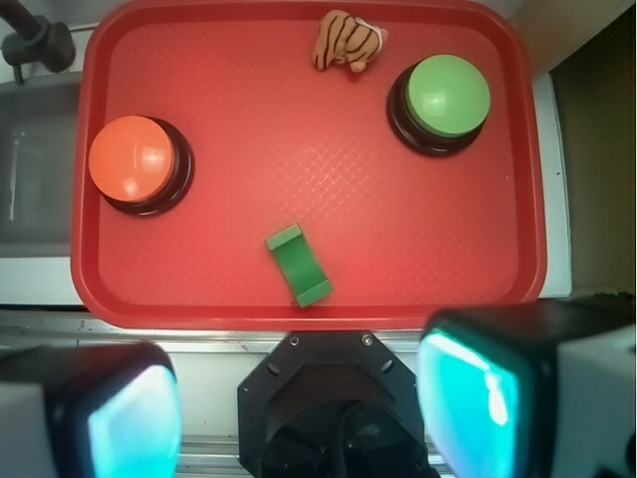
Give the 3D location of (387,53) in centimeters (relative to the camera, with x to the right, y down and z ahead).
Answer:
(7.8, -17.5, 29.3)

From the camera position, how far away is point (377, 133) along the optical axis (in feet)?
0.948

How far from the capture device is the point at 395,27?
0.967 feet

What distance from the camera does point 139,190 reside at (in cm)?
25.4

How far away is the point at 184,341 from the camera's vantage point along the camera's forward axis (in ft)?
0.911

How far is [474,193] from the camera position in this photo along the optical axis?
0.944 feet

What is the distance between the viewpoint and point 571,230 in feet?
0.952

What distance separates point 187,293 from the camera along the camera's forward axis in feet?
0.918

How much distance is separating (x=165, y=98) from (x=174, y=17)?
0.079 metres

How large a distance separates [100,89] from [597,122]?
440 millimetres

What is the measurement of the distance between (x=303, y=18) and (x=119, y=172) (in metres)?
0.213

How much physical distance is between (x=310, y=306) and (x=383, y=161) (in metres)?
0.141

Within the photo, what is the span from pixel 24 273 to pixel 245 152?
23.2cm

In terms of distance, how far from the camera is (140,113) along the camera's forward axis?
28.7 centimetres

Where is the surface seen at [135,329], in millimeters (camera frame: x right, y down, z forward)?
(-139, 71, 267)

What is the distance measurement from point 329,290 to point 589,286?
239 mm

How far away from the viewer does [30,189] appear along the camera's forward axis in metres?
0.292

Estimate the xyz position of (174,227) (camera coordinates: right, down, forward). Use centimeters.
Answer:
(-11.1, -1.4, 28.2)
